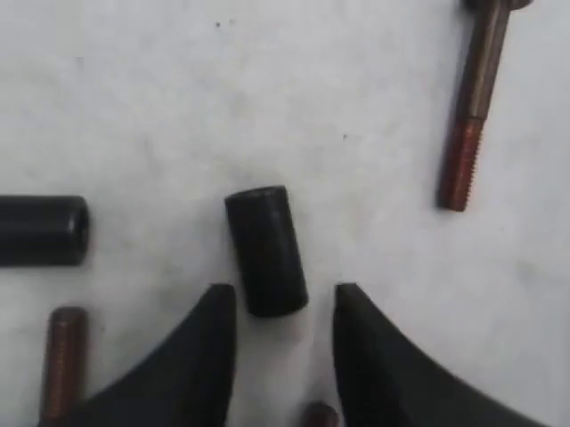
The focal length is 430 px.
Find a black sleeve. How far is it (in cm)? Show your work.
Location: (266, 240)
Endpoints: (253, 188), (280, 317)
Apparent span = sqrt((280 - 253)^2 + (317 - 188)^2) = 132 px
Real span ≈ 3.6 cm
Distance = focal length * real span / apparent span = 430 * 3.6 / 132 = 11.7 cm
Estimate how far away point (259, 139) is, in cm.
13.3
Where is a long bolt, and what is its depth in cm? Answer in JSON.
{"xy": [476, 107], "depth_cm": 13.8}
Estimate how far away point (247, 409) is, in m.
0.14
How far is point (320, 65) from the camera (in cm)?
13.6
